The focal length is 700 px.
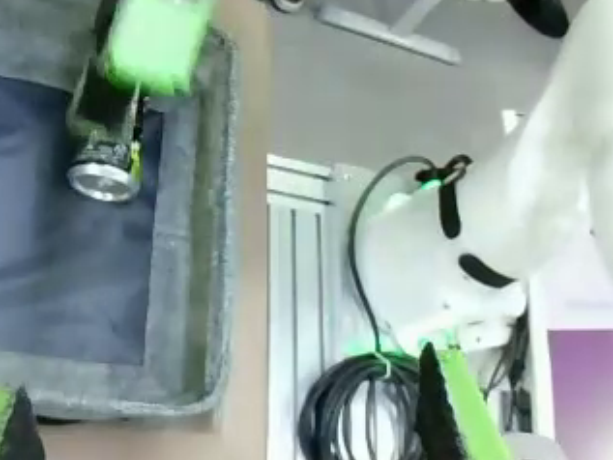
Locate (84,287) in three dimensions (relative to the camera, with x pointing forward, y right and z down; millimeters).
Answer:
(431, -141, 37)

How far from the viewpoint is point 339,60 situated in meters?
1.697

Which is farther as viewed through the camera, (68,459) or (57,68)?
(57,68)

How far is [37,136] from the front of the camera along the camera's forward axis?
45.0 centimetres

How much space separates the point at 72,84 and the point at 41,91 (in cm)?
2.4

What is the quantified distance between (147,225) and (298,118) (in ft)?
3.794

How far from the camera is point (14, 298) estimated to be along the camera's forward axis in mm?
410

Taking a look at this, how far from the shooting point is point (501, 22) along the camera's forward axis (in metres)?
1.990

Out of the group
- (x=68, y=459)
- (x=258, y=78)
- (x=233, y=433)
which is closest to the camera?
(x=68, y=459)

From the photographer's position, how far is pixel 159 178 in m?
0.473

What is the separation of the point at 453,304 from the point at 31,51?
1.416 feet

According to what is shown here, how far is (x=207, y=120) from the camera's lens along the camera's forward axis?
1.573 feet

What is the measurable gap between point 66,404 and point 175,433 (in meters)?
0.115

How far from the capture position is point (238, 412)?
1.481 ft

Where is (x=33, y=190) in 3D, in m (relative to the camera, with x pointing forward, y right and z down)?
(0.437, -0.179, -0.026)

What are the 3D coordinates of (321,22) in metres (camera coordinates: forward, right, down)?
(1.719, 0.048, -0.521)

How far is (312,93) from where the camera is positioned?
1628mm

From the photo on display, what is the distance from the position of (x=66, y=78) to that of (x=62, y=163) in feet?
0.222

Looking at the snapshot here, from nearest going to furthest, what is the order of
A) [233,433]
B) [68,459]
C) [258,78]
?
[68,459] < [233,433] < [258,78]

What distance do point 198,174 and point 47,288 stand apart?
0.424ft

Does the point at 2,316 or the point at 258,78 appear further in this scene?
the point at 258,78

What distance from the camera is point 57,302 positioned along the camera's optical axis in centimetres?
42.1
